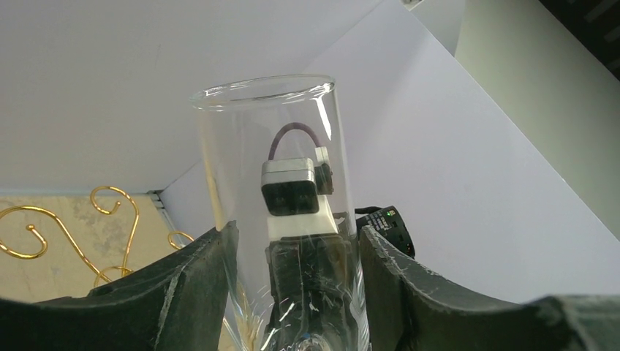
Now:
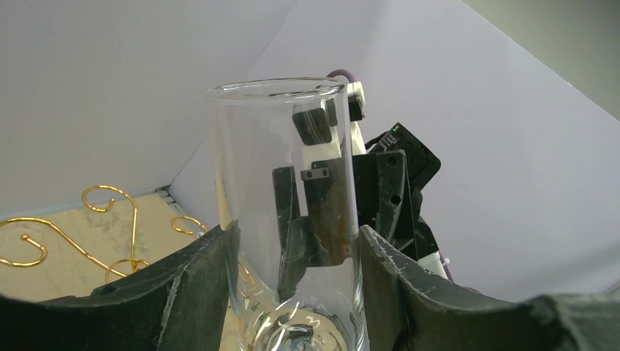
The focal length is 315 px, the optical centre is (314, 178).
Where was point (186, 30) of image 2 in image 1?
[221, 53]
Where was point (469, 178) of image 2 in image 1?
[457, 247]
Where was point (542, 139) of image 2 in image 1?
[531, 224]
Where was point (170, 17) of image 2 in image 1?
[211, 39]
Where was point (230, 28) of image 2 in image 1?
[261, 58]
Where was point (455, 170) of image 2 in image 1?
[445, 237]
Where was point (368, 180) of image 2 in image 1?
hidden
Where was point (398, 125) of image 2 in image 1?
moved
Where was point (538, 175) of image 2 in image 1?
[523, 259]
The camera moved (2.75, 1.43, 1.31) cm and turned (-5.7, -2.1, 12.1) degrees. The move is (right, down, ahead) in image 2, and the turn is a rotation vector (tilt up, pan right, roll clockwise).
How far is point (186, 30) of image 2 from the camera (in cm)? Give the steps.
Match in image 1: (221, 53)
Lens distortion: small
Without the rotation = (221, 53) rotated by (5.7, 2.1, -12.1) degrees = (202, 39)
Disparity in x = 202 - 186 = 16 px
Pixels from centre = 202 - 314 = -112 px
Depth = (focal length · move right - pixels from centre · move ahead) / disparity = (315 · 2.75 - (-112) · 1.31) / 16 = (866.25 - (-146.72)) / 16 = 1012.97 / 16 = 63.3 cm
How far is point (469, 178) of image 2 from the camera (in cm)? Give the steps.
Match in image 1: (457, 247)
Lens distortion: small
Without the rotation = (457, 247) rotated by (5.7, 2.1, -12.1) degrees = (477, 183)
Disparity in x = 477 - 469 = 8 px, too small to triangulate
Depth ≈ 75.9 cm
